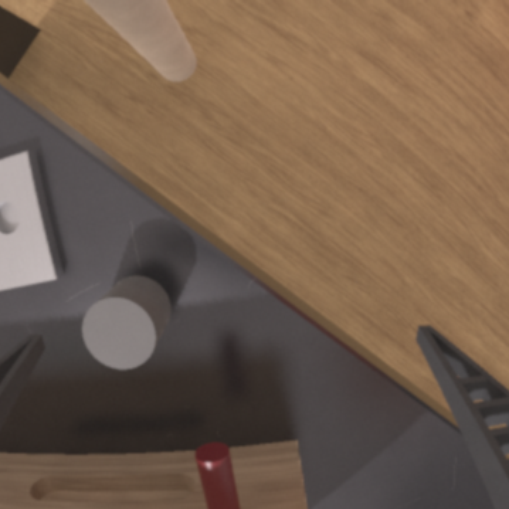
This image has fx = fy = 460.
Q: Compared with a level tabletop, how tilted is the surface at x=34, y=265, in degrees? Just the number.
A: 0
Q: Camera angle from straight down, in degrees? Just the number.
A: 11
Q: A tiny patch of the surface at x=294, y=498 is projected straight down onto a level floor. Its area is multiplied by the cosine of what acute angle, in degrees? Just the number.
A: 90
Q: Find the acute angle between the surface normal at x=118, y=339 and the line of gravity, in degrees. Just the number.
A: 0
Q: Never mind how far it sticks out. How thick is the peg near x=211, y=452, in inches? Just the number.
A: 0.5
